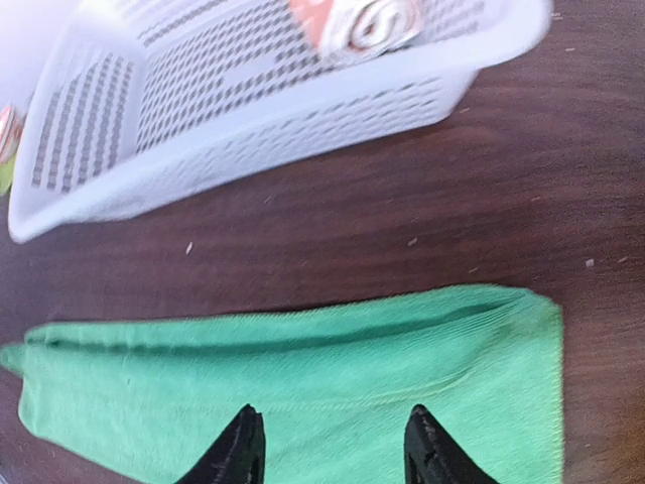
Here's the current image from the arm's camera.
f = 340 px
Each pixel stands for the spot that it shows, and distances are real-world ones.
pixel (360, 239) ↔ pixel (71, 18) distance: 36.0 centimetres
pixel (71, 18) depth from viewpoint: 22.7 centimetres
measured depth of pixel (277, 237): 21.8 centimetres
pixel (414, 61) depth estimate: 9.5 centimetres
